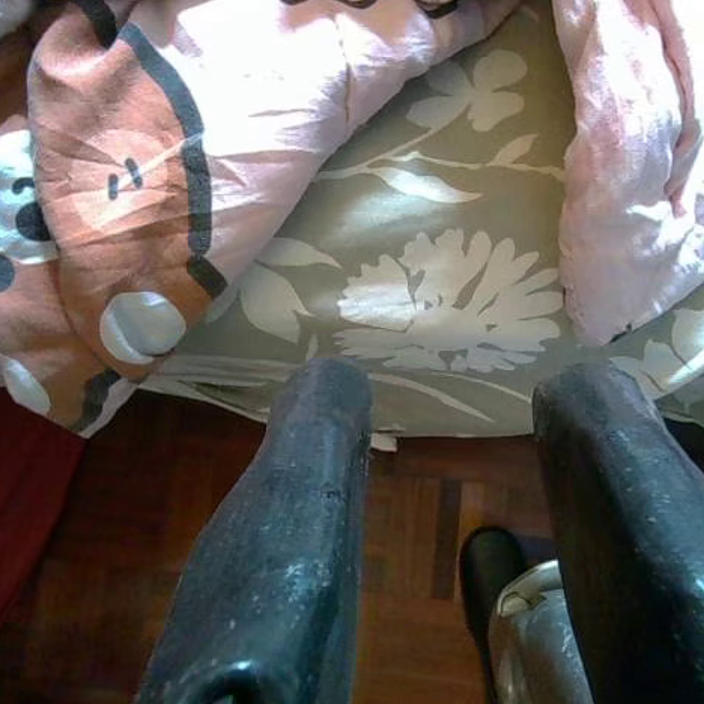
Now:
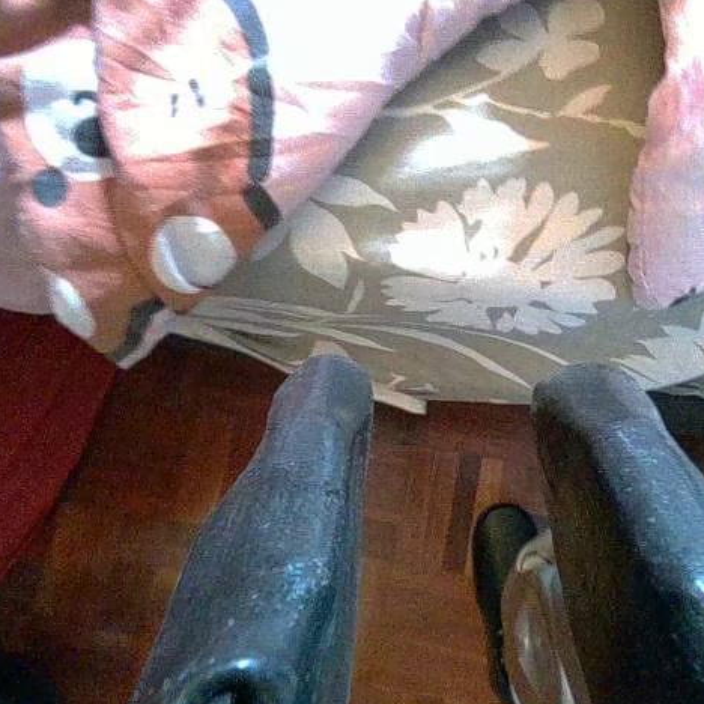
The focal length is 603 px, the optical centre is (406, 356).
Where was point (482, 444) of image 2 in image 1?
[461, 469]
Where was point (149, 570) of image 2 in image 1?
[137, 624]
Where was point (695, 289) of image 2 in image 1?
[631, 325]
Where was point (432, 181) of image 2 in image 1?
[372, 237]
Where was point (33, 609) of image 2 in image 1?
[20, 674]
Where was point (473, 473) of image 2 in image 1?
[454, 499]
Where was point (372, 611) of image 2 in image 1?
[365, 646]
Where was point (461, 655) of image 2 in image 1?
[457, 683]
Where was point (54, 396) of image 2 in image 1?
[29, 456]
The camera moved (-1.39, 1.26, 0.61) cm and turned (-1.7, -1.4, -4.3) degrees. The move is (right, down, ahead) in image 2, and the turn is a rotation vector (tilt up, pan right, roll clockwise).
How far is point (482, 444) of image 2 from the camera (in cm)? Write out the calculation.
Match in image 1: (461, 469)
Lens distortion: small
Without the rotation = (461, 469) rotated by (1.7, 1.4, 4.3) degrees = (468, 455)
Shift in x = 468 - 482 = -14 px
Pixels from centre = 468 - 406 = 62 px
Depth = (focal length * move right - pixels from centre * move ahead) / shift = (603 * (-1.39) - 62 * 0.61) / (-14) = (-838.17 - 37.82) / (-14) = -875.99 / (-14) = 62.6 cm
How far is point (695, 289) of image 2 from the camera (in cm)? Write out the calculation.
Match in image 1: (631, 325)
Lens distortion: small
Without the rotation = (631, 325) rotated by (1.7, 1.4, 4.3) degrees = (651, 324)
Shift in x = 651 - 695 = -44 px
Pixels from centre = 651 - 406 = 245 px
Depth = (focal length * move right - pixels from centre * move ahead) / shift = (603 * (-1.39) - 245 * 0.61) / (-44) = (-838.17 - 149.45) / (-44) = -987.62 / (-44) = 22.4 cm
